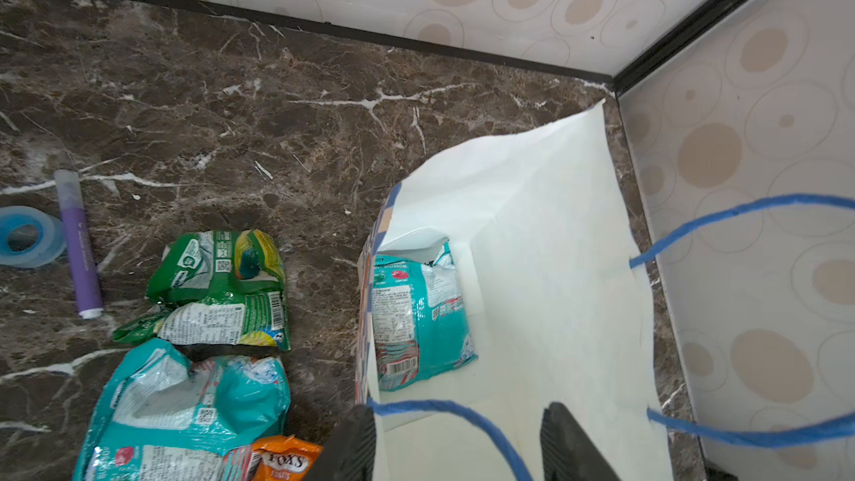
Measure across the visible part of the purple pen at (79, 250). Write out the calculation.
True span ≈ 13.6 cm
Edge pixels: (66, 170), (91, 318)
Span in the image = √((91 − 66)² + (318 − 170)²) = 150 px
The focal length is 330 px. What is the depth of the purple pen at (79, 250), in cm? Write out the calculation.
Depth = focal length × true span / span in the image = 330 × 13.6 / 150 = 29.9 cm
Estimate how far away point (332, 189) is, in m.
0.42
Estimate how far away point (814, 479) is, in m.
0.49
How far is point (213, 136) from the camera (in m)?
0.38
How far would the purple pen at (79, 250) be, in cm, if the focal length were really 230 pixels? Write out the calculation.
Depth = focal length × true span / span in the image = 230 × 13.6 / 150 = 20.9 cm
